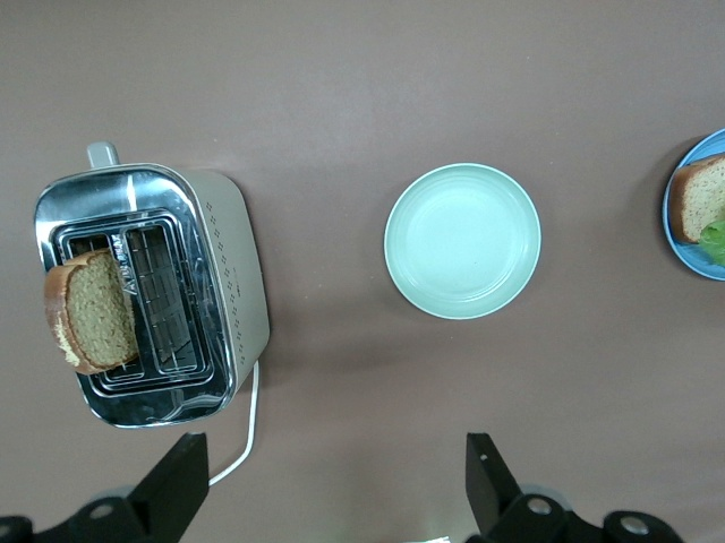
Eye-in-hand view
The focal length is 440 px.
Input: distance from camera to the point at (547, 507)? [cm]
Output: 10.2cm
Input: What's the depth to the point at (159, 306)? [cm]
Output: 41.6cm
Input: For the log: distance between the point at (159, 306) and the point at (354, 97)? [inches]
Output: 13.1in
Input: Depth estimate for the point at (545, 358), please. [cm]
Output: 60.9cm
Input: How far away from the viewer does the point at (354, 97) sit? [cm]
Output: 54.1cm
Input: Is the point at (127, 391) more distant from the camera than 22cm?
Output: yep
